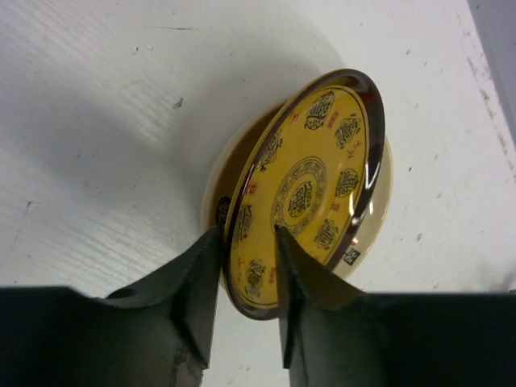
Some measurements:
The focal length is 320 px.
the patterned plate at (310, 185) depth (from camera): 20.7 cm
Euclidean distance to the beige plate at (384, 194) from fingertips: 13.7 cm
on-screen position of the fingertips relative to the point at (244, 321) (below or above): above
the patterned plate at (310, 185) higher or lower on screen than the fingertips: higher
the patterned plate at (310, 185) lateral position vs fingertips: 4.0 cm right
